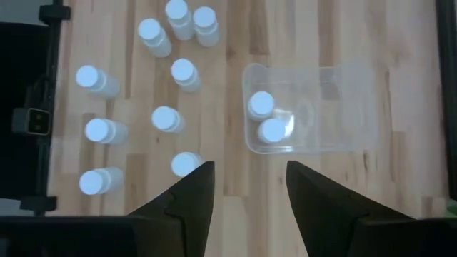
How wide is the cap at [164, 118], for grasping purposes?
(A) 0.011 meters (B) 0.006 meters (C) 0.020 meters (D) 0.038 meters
(D)
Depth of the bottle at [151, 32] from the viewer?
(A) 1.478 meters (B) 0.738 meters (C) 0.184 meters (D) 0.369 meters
(D)
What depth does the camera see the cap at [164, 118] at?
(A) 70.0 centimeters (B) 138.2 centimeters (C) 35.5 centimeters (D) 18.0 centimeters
(C)
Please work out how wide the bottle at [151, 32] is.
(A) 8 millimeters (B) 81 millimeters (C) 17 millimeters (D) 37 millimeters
(D)
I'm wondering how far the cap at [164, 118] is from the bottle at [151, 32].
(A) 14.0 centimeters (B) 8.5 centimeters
(A)
